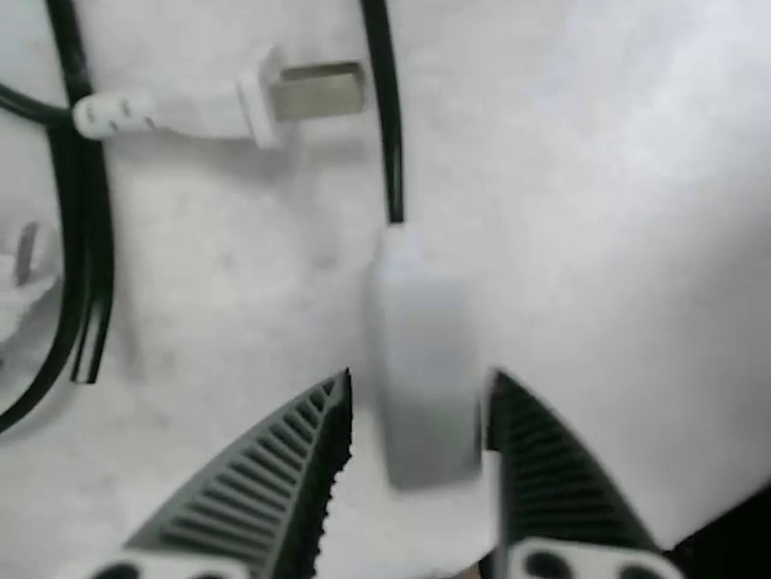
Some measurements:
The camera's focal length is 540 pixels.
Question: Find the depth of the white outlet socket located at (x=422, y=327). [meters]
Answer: That's 0.12 meters.

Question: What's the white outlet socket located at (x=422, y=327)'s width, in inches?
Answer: It measures about 1 inch.

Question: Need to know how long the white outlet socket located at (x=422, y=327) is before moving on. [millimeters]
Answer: Around 65 millimeters, longest side.

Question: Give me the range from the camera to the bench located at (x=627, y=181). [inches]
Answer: It's roughly 5 inches from the lens.

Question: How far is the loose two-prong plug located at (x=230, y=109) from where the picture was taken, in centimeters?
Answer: I'd say 9 centimeters.

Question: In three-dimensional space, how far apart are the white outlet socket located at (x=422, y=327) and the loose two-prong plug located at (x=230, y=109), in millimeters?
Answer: About 59 millimeters apart.

